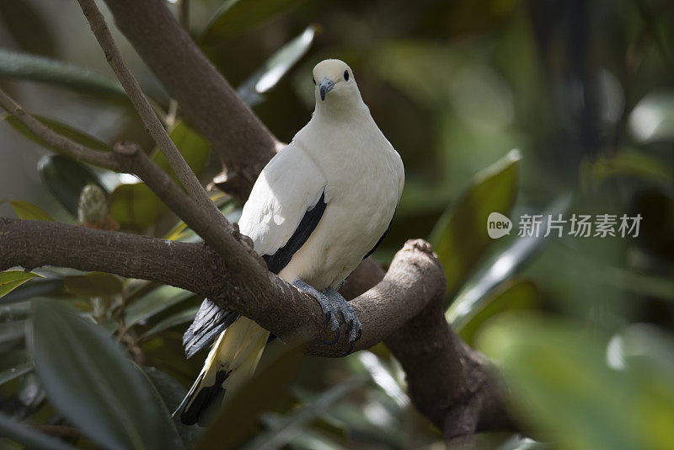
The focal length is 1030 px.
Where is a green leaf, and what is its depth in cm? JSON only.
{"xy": [472, 219], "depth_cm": 120.0}
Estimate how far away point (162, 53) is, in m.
1.152
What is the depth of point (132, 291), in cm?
111.3
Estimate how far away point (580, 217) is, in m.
1.374
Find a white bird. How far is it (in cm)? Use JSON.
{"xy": [305, 228], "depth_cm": 98.0}
